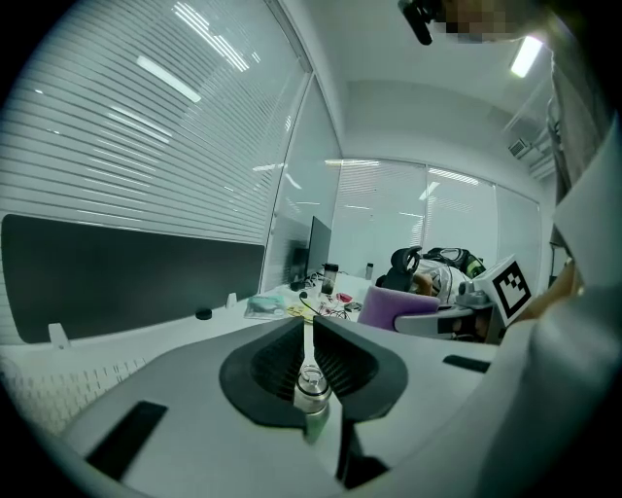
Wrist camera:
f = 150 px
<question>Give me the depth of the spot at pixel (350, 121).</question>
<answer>192.8 cm</answer>
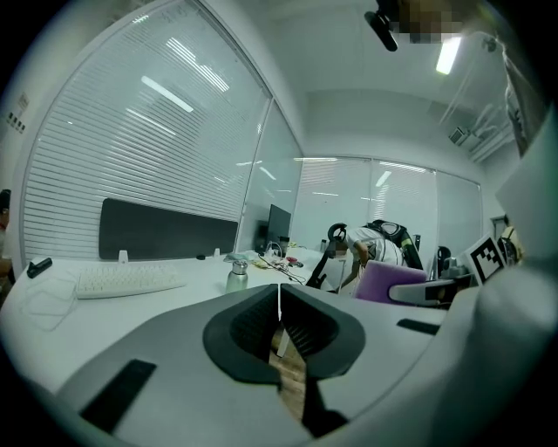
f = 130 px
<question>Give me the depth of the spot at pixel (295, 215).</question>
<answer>225.9 cm</answer>
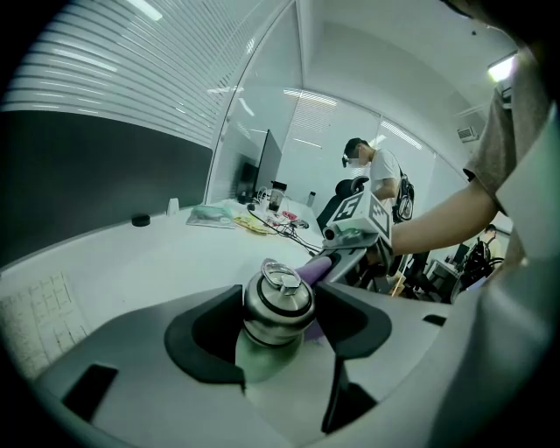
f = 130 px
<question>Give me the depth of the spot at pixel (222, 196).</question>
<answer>74.1 cm</answer>
